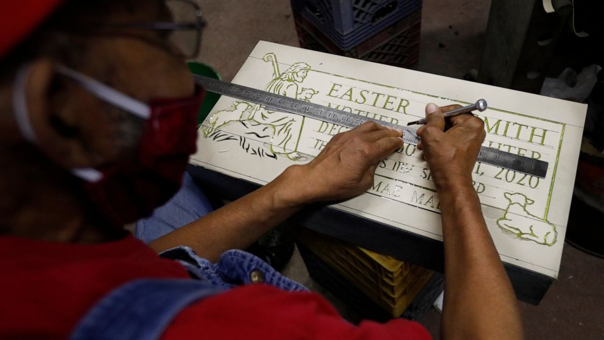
What is the distance between the camera and the yellow plastic crate located at (369, 270)? Measure in cm. Leave out the unit.

80.8

I need to know which of the metal ruler located at (358, 120) and the red face mask located at (151, 153) is farther from the camera.

metal ruler

What's your best estimate of how long the metal ruler located at (358, 120) is? Measure in cm. Leave out the unit.

57.4

how wide would u say the red face mask located at (151, 153) is
Measure in cm. Leave out the unit.

16.5

Between the yellow plastic crate located at (369, 270) and the metal ruler located at (358, 120), how far is it? Measure in cm. Leave out the unit.

23.2

